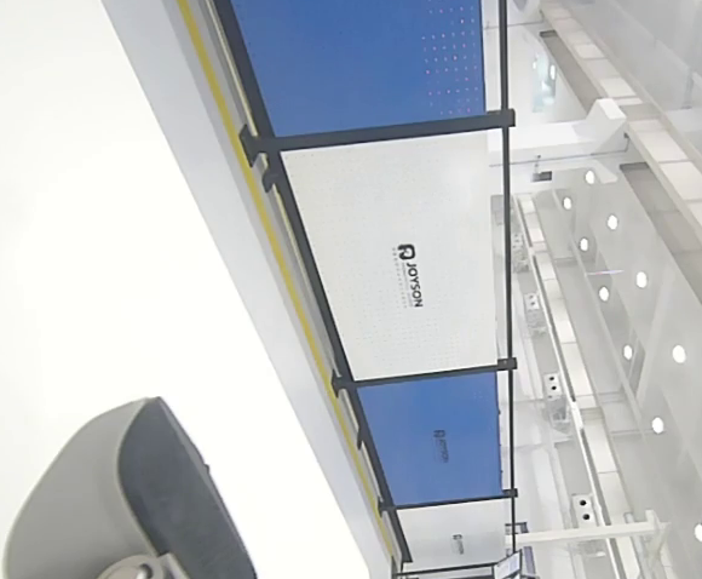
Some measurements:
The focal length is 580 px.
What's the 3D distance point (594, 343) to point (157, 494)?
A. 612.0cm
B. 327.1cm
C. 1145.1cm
A
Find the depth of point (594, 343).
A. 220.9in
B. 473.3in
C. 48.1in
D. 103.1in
A
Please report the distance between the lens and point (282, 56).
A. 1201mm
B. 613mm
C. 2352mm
C
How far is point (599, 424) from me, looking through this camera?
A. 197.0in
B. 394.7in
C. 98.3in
A
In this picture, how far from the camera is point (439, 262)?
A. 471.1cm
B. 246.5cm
B
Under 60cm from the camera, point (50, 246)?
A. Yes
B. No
A
